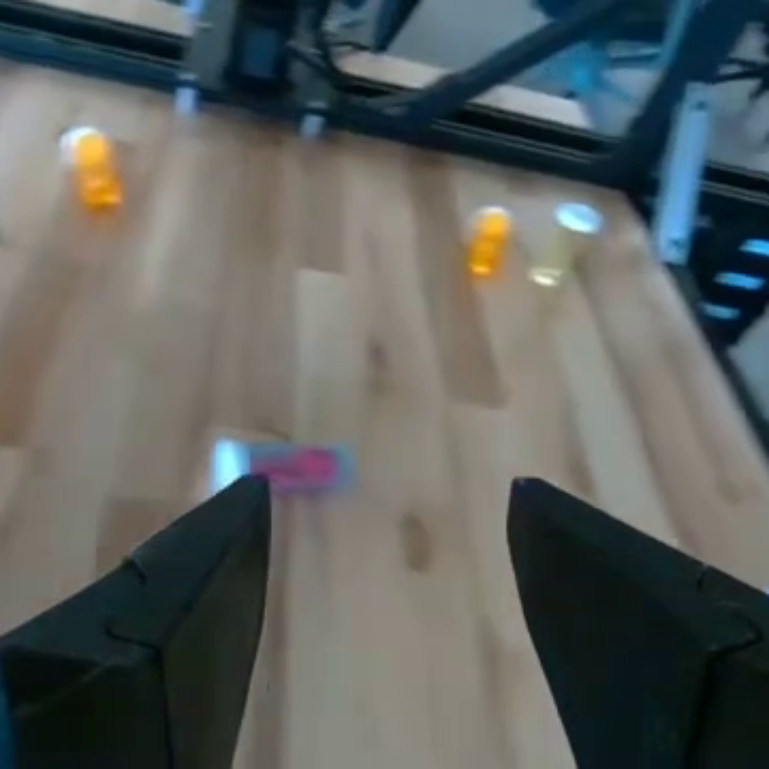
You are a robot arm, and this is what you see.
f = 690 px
The hand-frame displacement from the fingertips to the white cap at <579, 216> is 16.1 centimetres right, 0.3 centimetres up and 41.5 centimetres forward.
I need to move sideways to line up with the yellow bottle at <490, 238>, and the move is 10.2 centimetres right.
The axial distance from the jaws to the yellow bottle at <490, 238> is 43.5 centimetres.
